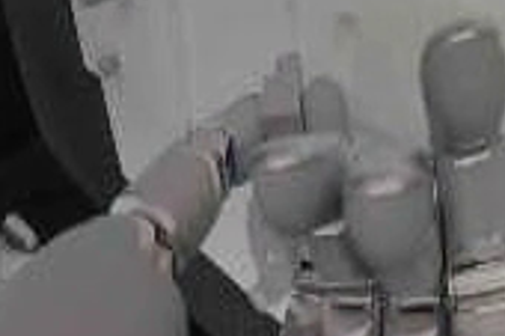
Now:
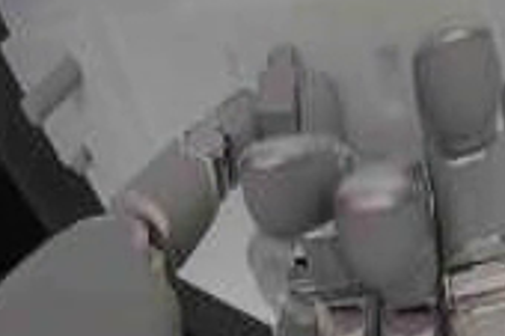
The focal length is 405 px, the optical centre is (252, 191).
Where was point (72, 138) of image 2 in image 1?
[105, 42]
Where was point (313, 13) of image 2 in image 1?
out of view
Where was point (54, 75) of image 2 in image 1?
out of view
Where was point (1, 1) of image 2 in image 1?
out of view
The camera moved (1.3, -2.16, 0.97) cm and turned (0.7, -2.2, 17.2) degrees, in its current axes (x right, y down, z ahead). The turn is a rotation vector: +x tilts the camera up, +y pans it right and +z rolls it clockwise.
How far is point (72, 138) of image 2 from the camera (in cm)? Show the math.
In image 1: (105, 42)
Lens distortion: too large to triangulate
Depth ≈ 29.3 cm
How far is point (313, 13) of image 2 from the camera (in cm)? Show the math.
In image 1: out of view, so can't triangulate
Depth ≈ 12.4 cm
